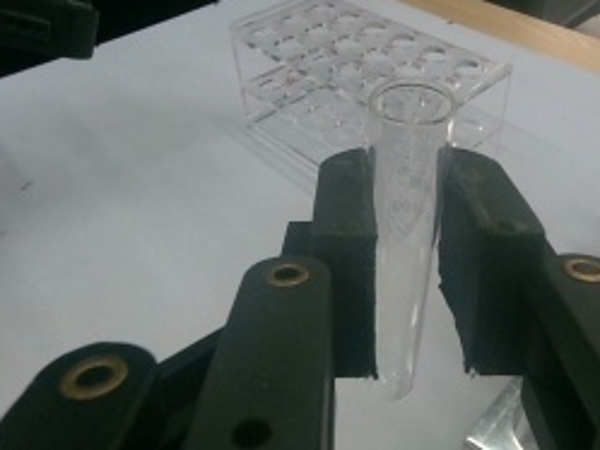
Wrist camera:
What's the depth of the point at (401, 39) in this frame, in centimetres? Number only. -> 30.4
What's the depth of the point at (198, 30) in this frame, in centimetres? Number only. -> 49.1
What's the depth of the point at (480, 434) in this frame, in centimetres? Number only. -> 13.7
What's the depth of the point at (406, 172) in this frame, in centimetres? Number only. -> 8.5
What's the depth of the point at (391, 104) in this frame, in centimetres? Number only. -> 8.6
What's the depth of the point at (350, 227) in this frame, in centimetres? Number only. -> 7.7
